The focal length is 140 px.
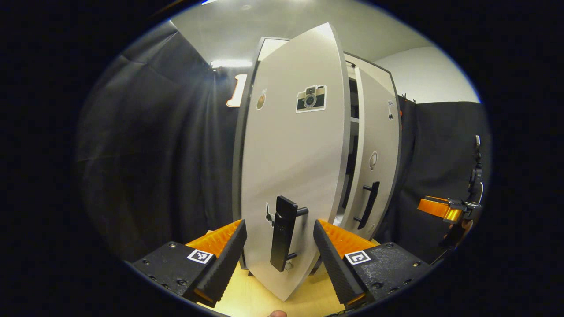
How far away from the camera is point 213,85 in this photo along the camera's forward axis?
2.856 ft

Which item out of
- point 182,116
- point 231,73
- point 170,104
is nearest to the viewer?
point 170,104

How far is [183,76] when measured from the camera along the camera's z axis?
495 millimetres

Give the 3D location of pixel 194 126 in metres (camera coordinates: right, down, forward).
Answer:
(-0.594, -0.267, 0.805)

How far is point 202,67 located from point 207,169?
0.866m

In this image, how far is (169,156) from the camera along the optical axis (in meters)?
0.579

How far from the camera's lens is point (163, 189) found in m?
0.531

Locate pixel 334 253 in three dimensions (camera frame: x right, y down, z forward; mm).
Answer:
(37, 74, 74)

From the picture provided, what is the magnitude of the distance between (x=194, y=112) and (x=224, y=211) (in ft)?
2.998

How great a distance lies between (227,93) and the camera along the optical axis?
91.5 centimetres

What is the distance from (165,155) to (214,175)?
0.494 m

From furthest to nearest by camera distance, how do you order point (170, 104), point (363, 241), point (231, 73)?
point (231, 73) → point (170, 104) → point (363, 241)

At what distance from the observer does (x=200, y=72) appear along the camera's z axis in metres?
0.641

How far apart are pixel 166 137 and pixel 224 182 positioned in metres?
0.613

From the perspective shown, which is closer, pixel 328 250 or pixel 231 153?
pixel 328 250

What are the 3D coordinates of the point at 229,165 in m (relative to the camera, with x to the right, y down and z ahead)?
(-0.403, 0.042, 1.024)

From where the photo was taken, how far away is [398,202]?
689mm

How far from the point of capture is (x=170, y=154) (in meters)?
0.585

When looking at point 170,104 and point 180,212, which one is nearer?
point 170,104

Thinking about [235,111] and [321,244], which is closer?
[321,244]

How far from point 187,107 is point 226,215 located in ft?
3.270

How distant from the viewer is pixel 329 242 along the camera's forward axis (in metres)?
0.091

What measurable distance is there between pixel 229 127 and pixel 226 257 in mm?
1034
